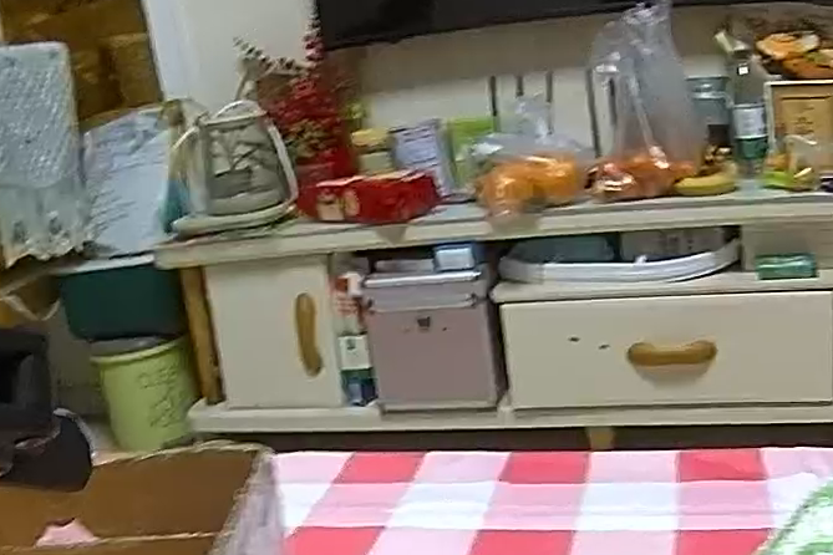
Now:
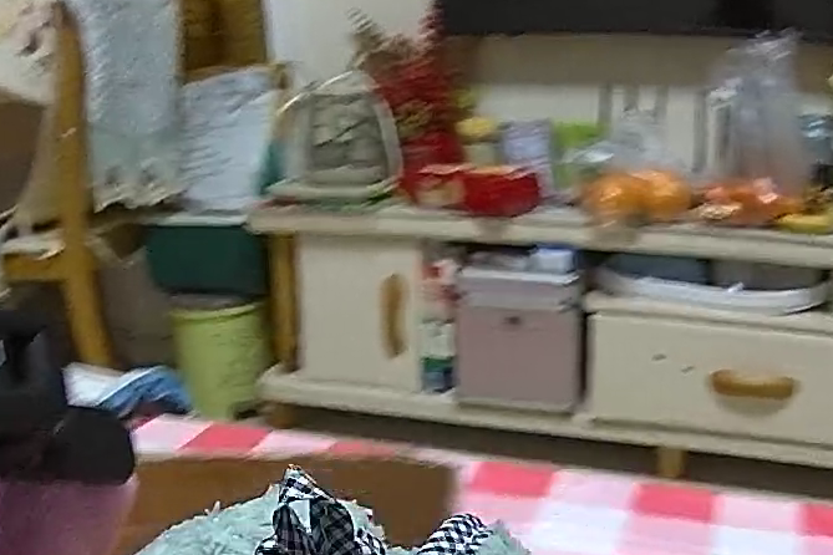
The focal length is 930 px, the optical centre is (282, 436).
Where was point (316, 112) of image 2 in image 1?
[211, 143]
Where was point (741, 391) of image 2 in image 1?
[661, 360]
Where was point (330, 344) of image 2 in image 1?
[250, 370]
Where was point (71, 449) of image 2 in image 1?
moved
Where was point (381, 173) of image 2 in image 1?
[280, 195]
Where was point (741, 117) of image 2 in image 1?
[628, 89]
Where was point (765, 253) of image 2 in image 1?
[667, 220]
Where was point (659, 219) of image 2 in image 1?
[556, 201]
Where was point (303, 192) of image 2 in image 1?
[205, 223]
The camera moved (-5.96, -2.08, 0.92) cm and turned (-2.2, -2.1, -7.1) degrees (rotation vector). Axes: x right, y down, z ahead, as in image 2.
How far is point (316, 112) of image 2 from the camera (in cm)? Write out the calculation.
Match in image 1: (211, 143)
Lens distortion: too large to triangulate
Depth by eye ~ 158.8 cm
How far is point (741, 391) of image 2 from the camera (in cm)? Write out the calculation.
Match in image 1: (661, 360)
Lens distortion: too large to triangulate
Depth by eye ~ 124.4 cm
